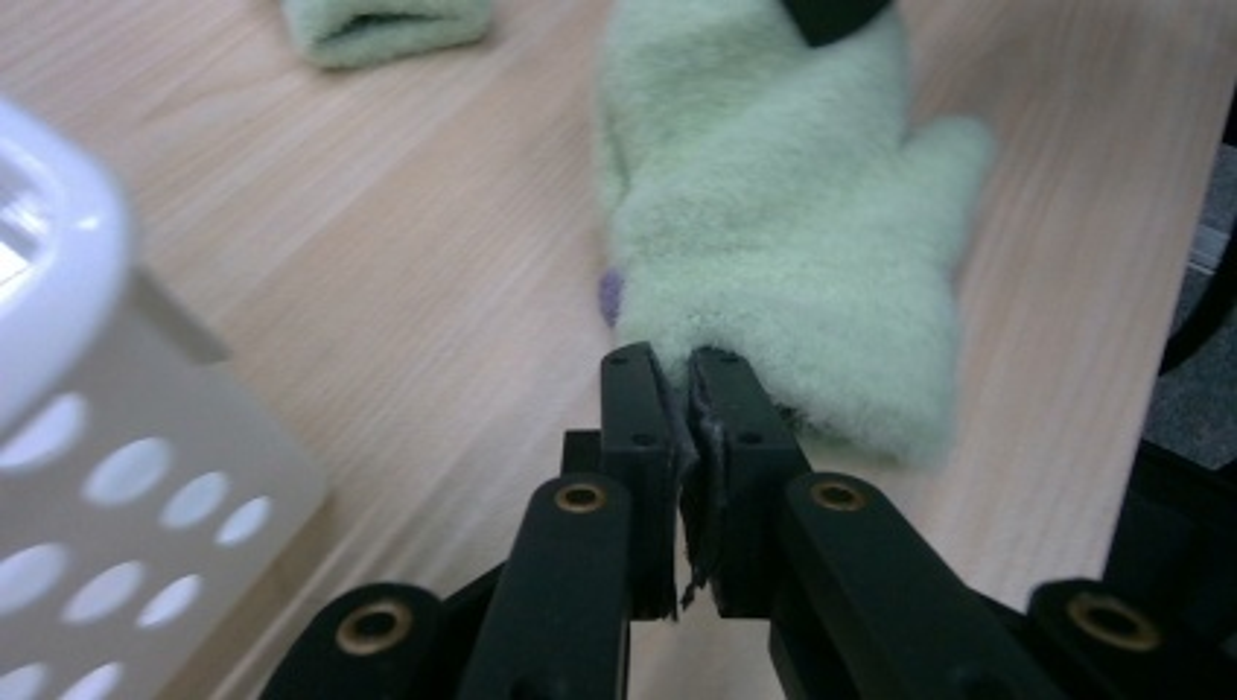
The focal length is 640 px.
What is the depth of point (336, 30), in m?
0.18
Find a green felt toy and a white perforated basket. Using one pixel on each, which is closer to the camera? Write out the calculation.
Green felt toy: pixel (789, 205), depth ~ 13.2 cm
White perforated basket: pixel (161, 488), depth ~ 8.3 cm
Comparison: 8.3 < 13.2
Answer: white perforated basket
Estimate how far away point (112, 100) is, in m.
0.18
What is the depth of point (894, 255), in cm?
12.7
